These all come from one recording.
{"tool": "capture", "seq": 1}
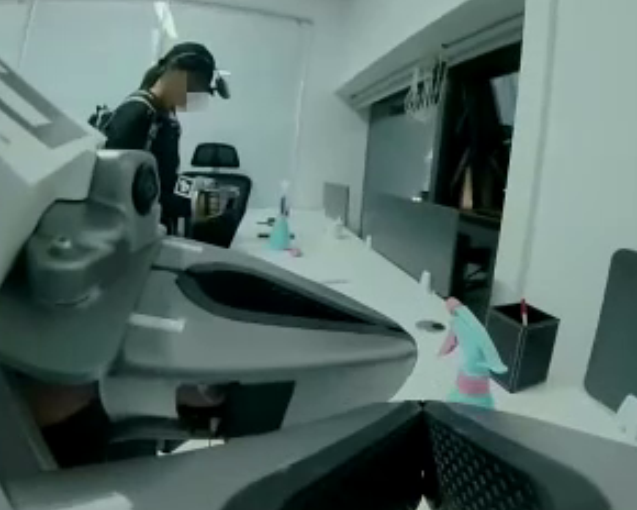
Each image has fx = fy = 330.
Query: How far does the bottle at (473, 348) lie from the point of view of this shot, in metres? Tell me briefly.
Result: Roughly 0.26 m from the viewpoint.
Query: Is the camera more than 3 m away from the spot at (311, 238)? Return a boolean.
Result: False
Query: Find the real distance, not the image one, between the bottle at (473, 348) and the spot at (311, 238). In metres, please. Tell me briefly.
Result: 1.33 m or so.
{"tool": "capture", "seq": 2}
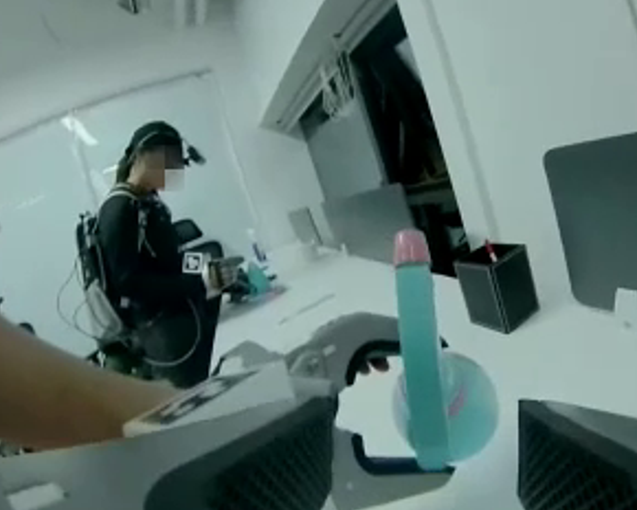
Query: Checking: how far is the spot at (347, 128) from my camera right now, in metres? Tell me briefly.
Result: I'd estimate 1.93 m.
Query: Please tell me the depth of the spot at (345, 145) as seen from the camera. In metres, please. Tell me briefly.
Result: I'd estimate 2.05 m.
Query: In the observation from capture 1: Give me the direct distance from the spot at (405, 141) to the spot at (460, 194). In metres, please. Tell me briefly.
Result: It comes to 0.66 m.
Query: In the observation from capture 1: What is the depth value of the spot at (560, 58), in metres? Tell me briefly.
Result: It's roughly 0.58 m from the lens.
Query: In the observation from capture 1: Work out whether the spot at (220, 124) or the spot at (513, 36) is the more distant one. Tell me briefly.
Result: Farther: the spot at (220, 124)
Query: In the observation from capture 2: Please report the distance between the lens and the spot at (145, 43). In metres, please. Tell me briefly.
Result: The spot at (145, 43) sits about 2.29 m away.
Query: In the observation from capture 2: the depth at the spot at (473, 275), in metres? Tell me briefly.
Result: Its depth is about 0.45 m.
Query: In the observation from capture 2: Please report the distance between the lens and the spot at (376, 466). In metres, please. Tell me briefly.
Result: Roughly 0.18 m.
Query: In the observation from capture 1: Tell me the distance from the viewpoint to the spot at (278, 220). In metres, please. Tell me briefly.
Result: Approximately 1.32 m.
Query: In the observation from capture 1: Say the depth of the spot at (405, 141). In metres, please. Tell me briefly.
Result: Depth: 1.98 m.
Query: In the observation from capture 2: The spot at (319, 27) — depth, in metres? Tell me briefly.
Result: The depth is 1.26 m.
